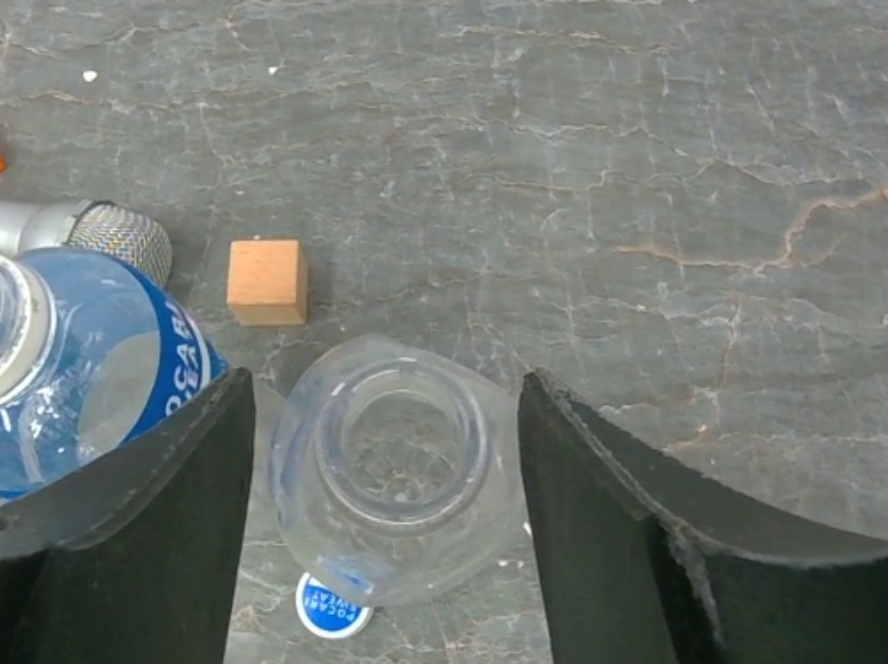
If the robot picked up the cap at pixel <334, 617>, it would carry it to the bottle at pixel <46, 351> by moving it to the left in the frame.
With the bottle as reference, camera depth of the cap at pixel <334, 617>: farther.
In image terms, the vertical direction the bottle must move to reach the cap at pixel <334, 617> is down.
